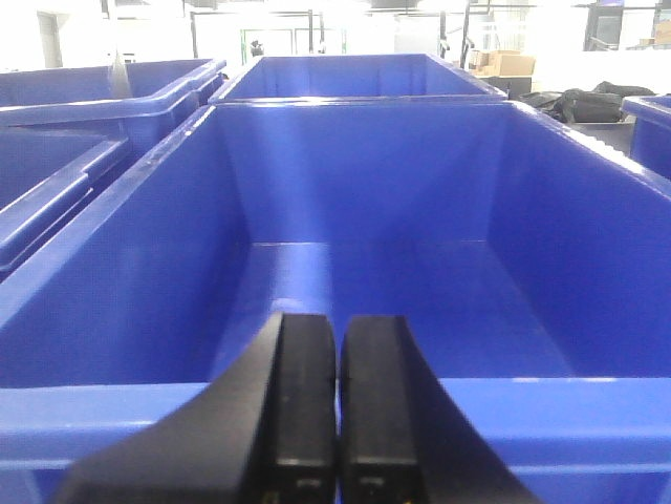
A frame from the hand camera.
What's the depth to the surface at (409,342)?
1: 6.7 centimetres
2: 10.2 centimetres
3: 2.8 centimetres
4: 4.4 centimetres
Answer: 2
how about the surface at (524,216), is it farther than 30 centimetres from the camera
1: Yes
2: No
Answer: 1
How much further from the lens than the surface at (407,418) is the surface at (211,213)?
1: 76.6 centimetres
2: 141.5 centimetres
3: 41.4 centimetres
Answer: 3
